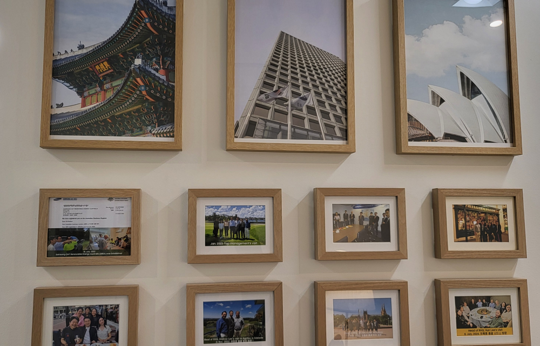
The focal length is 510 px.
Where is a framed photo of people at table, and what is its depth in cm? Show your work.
Location: (89, 226)
Edges: (38, 230), (140, 224)
Apparent size = √((140 - 38)² + (230 - 224)²) = 102 px
Actual size ≈ 24.9 cm
Distance = focal length × actual size / apparent size = 510 × 24.9 / 102 = 124.5 cm
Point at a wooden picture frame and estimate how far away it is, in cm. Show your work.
Location: (88, 194)
Edges: (38, 230), (140, 223)
Apparent size = √((140 - 38)² + (230 - 223)²) = 102 px
Actual size ≈ 25.1 cm
Distance = focal length × actual size / apparent size = 510 × 25.1 / 102 = 125.5 cm
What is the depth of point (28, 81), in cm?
128.8
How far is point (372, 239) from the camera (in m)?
1.334
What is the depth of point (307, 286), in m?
1.322
